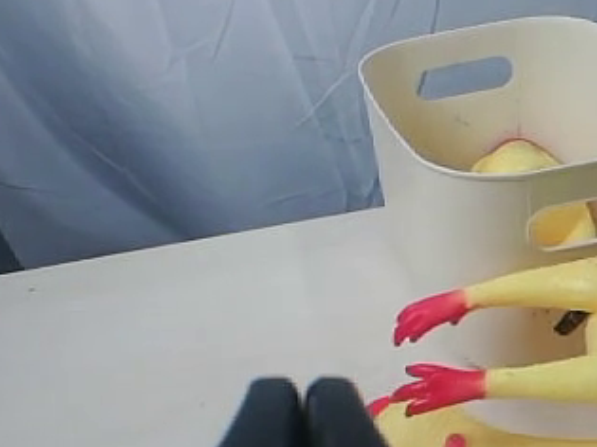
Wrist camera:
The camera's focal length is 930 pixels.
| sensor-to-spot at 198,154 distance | 37.2 in |
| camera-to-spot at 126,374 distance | 24.8 in |
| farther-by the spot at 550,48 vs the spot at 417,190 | 6.1 in |
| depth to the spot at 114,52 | 35.2 in |
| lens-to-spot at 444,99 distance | 28.1 in |
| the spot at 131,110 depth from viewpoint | 36.6 in |
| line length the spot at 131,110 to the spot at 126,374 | 14.7 in |
